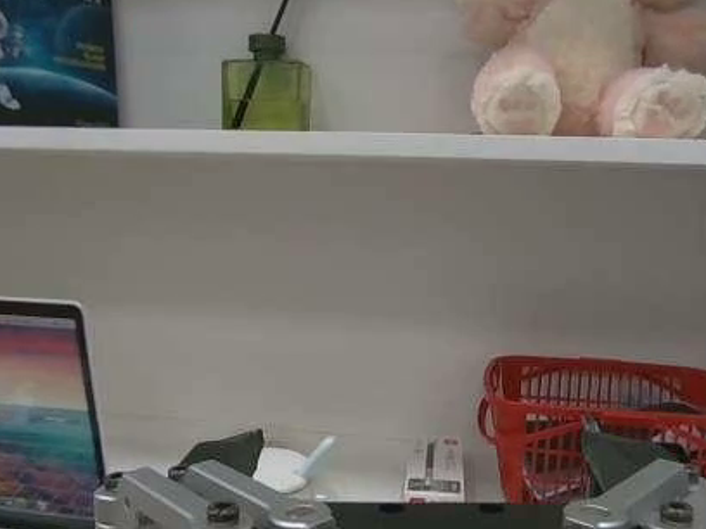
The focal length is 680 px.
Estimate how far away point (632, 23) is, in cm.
61.5
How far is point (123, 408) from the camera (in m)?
0.867
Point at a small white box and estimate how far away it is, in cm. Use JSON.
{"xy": [436, 464], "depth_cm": 69.5}
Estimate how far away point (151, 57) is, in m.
0.789
